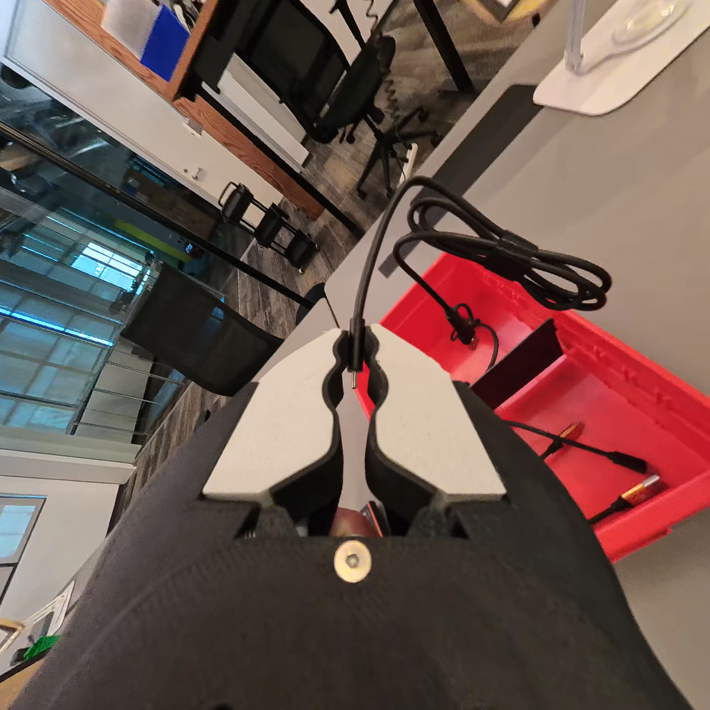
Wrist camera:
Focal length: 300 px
Q: How far back from the lens is the spot at (58, 349)? Reply in plain English.
A: 4.72 m or so.
Q: Depth of the spot at (131, 430) from the viewer? Reply in plain English.
A: 4.36 m.
Q: Determine the distance from the spot at (266, 35) to the spot at (148, 421). Reply in plain English.
A: approx 4.81 m
Q: What's the distance from my viewpoint to the spot at (148, 421)? Reply in plain English.
A: 4.53 m from the camera.
